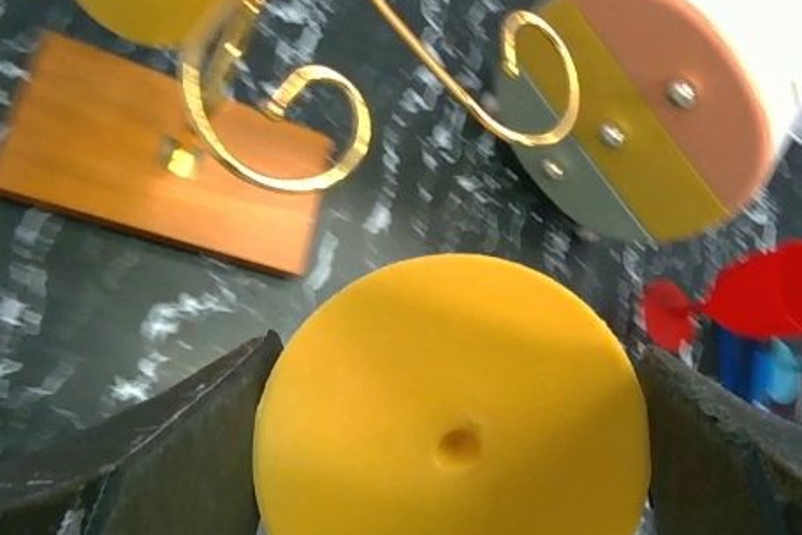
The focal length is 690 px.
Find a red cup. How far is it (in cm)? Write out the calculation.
Location: (769, 293)
Edge pixels: (766, 252), (770, 338)
Size in pixels = √((770 - 766)² + (338 - 252)²) = 86 px
True size ≈ 7.6 cm
Depth = focal length × true size / size in pixels = 690 × 7.6 / 86 = 61.0 cm
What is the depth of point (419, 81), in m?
0.646
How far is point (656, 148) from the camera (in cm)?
55.2
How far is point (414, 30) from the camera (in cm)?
65.9
